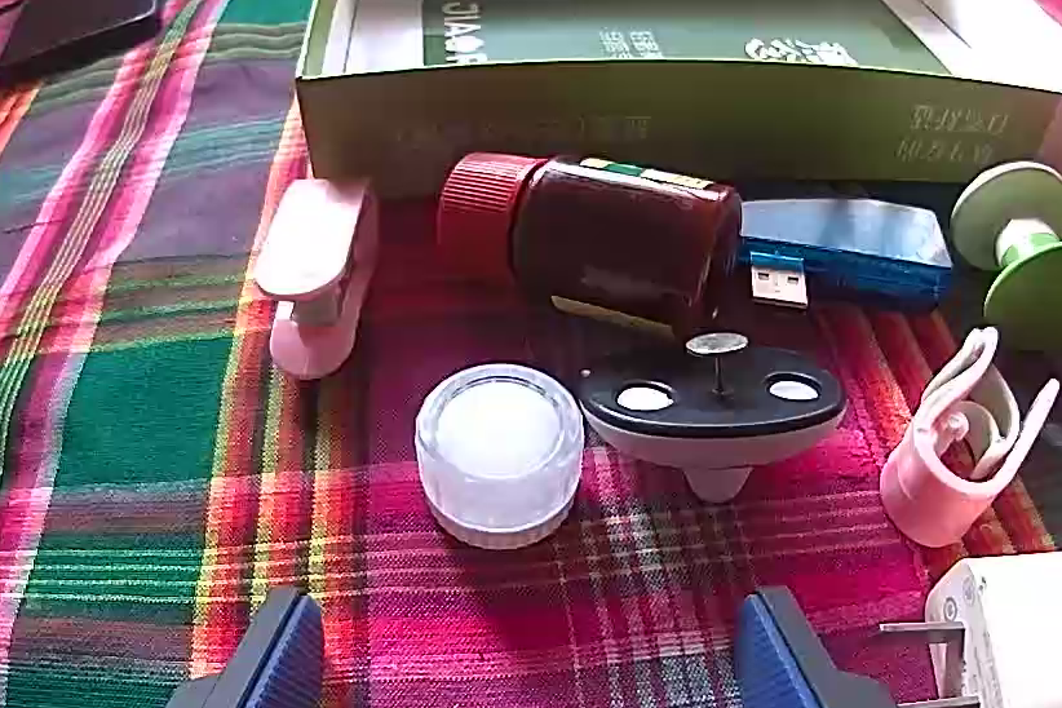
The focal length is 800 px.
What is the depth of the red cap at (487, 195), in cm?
16.0
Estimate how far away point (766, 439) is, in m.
0.120
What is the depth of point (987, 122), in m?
0.181
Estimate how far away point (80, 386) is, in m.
0.155
